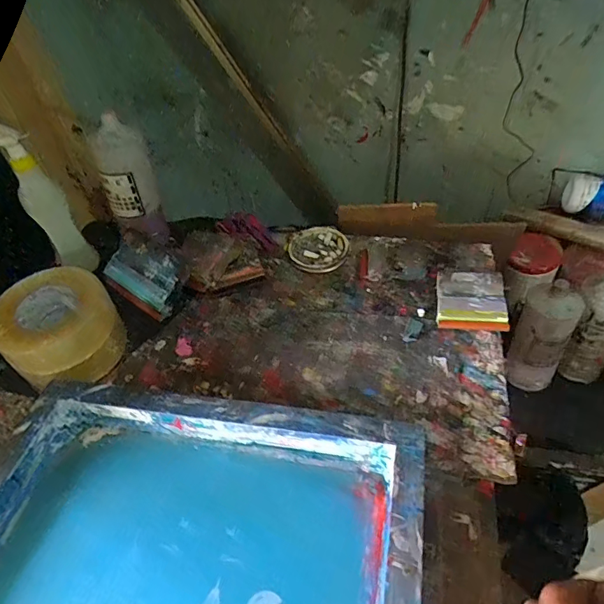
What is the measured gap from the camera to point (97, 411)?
1.755ft

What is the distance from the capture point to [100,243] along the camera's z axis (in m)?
0.844

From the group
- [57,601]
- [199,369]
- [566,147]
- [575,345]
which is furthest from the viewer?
[566,147]

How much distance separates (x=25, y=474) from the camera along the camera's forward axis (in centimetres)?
49.7

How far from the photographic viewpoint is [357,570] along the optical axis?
414mm

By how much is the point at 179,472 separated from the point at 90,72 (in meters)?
0.861

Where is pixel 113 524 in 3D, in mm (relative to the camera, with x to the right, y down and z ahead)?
(-198, 232, 467)

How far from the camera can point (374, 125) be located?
2.966 feet

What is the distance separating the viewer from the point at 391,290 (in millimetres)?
657

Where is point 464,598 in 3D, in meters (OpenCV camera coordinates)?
(0.142, 0.260, 0.391)

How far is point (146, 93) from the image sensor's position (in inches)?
38.04

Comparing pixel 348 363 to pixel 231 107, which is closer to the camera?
pixel 348 363

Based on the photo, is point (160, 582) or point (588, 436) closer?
point (160, 582)

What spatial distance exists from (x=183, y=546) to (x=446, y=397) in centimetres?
32.8

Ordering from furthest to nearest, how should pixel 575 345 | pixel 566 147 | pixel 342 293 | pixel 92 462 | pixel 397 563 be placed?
pixel 566 147
pixel 575 345
pixel 342 293
pixel 92 462
pixel 397 563

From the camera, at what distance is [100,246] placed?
2.767 ft

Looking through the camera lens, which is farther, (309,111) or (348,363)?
(309,111)

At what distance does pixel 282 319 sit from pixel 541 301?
39.9cm

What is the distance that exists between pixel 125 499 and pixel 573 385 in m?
0.762

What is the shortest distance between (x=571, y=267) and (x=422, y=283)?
14.71 inches

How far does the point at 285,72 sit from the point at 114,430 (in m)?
0.705

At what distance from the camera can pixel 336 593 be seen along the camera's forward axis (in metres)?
0.403

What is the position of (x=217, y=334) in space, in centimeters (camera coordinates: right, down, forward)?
(-12.1, 4.7, 64.1)
